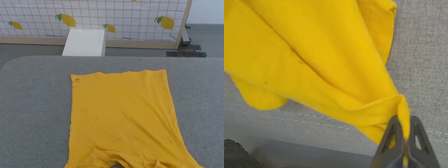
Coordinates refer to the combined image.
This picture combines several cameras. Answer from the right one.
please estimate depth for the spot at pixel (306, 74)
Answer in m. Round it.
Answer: 0.14 m from the camera.
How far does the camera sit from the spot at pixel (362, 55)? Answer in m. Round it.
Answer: About 0.12 m.
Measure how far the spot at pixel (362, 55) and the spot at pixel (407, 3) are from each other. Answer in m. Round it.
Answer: Estimated: 0.04 m.
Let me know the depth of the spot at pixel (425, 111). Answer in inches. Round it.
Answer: Approximately 5 in.
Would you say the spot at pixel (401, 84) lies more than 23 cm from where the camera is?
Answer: no
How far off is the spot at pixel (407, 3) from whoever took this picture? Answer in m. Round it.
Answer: Close to 0.12 m.
